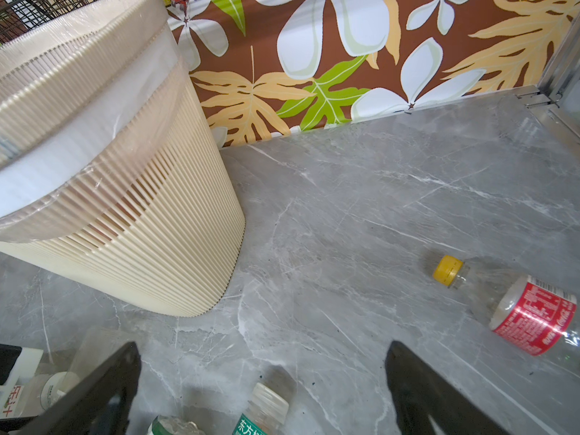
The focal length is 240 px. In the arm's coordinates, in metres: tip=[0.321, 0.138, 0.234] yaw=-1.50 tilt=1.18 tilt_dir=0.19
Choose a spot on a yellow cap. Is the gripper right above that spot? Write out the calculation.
Yellow cap: pixel (450, 265)
Going straight down, the gripper lands at: (321, 406)
Offset right in the picture ≈ 0.158 m
Offset up in the picture ≈ 0.110 m
Picture right, in the arm's axes = (cos(yaw), sin(yaw)) = (cos(-1.50), sin(-1.50)) = (0.071, -0.997)
Picture up, in the arm's axes = (-sin(yaw), cos(yaw)) = (0.997, 0.071)
Move = offset right × picture right + offset up × picture up = 0.158 × (0.071, -0.997) + 0.110 × (0.997, 0.071) = (0.121, -0.150) m
Target = tip + move = (0.321, 0.138) + (0.121, -0.150) = (0.442, -0.012) m
Length of the move = √(0.121² + (-0.150)²) = 0.193 m
Lined up (within 0.02 m)? 0.193 ≥ 0.02, so no
